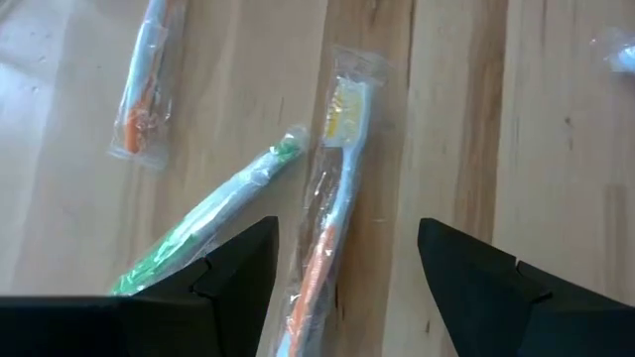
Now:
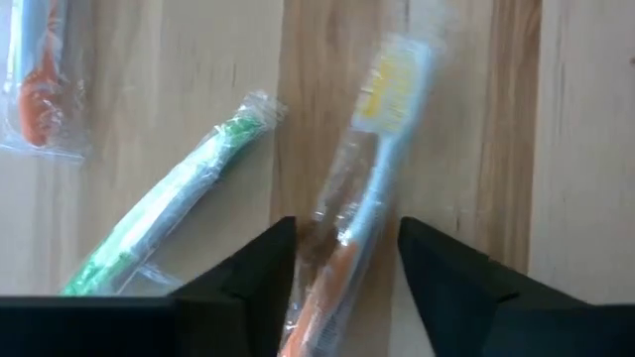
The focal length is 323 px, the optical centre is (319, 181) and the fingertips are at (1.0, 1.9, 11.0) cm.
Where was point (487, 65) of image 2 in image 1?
[464, 117]
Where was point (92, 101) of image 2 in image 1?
[173, 124]
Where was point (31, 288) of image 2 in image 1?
[113, 261]
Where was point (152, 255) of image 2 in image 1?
[215, 237]
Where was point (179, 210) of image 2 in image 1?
[236, 205]
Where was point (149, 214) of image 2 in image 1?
[213, 207]
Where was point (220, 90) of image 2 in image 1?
[271, 123]
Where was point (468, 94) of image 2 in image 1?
[449, 136]
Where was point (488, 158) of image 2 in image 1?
[463, 181]
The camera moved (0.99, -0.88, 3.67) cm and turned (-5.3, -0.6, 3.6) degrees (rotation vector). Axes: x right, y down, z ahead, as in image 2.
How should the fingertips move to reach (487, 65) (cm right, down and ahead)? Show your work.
Match in image 1: (464, 117)
Lens distortion: small
With the camera's turn undone = (464, 117) rotated by (5.3, 0.6, -3.6) degrees = (466, 75)
Shift in x = 466 - 487 = -21 px
Pixels from centre = 466 - 319 = 147 px
Depth = (focal length × move right - pixels from centre × move ahead) / shift = (323 × 0.99 - 147 × 3.67) / (-21) = (319.77 - 539.49) / (-21) = -219.72 / (-21) = 10.5 cm
Right of the camera = (x - centre x) × depth / focal length = (487 - 319) × 10.5 / 323 = 5.5 cm
Down from the camera = (y - centre y) × depth / focal length = (65 - 181) × 10.5 / 323 = -3.8 cm
Offset = (right, down, depth) - fingertips = (5.5, -3.8, 10.5) - (1.0, 1.9, 11.0) = (4.5, -5.7, -0.5) cm
Between the fingers? no
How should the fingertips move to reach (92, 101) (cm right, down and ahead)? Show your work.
Match in image 1: (173, 124)
Lens distortion: small
With the camera's turn undone = (173, 124) rotated by (5.3, 0.6, -3.6) degrees = (170, 102)
Shift in x = 170 - 92 = 78 px
Pixels from centre = 170 - 319 = -149 px
Depth = (focal length × move right - pixels from centre × move ahead) / shift = (323 × 0.99 - (-149) × 3.67) / 78 = (319.77 - (-546.83)) / 78 = 866.6 / 78 = 11.1 cm
Right of the camera = (x - centre x) × depth / focal length = (92 - 319) × 11.1 / 323 = -7.8 cm
Down from the camera = (y - centre y) × depth / focal length = (101 - 181) × 11.1 / 323 = -2.7 cm
Offset = (right, down, depth) - fingertips = (-7.8, -2.7, 11.1) - (1.0, 1.9, 11.0) = (-8.8, -4.6, 0.1) cm
Between the fingers? no
